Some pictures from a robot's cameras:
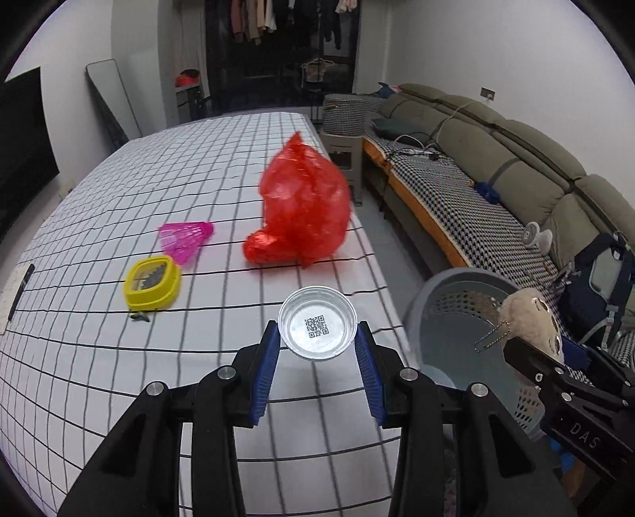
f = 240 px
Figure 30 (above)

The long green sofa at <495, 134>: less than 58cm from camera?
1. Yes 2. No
2
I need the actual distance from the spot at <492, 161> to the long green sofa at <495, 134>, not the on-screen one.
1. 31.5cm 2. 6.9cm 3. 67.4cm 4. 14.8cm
1
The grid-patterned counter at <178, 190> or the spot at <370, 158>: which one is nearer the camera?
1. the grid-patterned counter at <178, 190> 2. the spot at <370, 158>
1
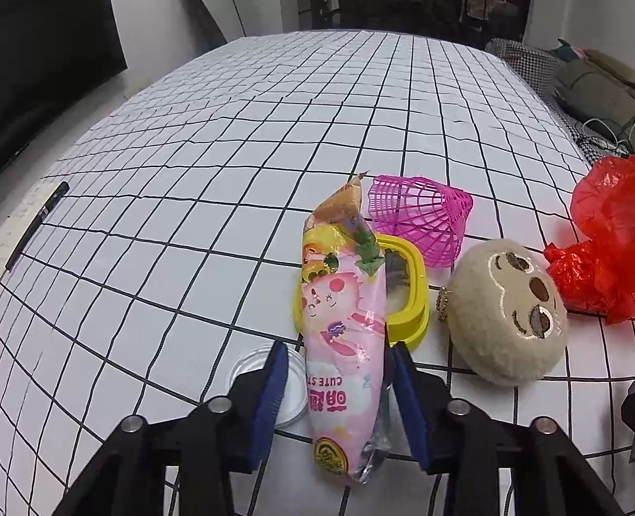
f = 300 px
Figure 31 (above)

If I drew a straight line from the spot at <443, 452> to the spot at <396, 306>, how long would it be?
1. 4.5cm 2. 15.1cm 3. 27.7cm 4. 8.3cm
4
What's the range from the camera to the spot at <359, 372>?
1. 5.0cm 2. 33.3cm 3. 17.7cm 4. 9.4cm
4
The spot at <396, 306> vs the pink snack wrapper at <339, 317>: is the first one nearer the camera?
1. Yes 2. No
2
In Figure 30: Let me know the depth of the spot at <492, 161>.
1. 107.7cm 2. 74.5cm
1
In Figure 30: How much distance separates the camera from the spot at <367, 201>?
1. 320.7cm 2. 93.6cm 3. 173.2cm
3
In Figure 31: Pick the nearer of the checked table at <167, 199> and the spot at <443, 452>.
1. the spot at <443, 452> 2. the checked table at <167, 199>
1
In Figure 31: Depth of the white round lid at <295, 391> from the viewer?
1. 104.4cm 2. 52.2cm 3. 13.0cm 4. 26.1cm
3
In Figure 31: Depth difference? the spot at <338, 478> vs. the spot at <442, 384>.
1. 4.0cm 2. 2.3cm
2
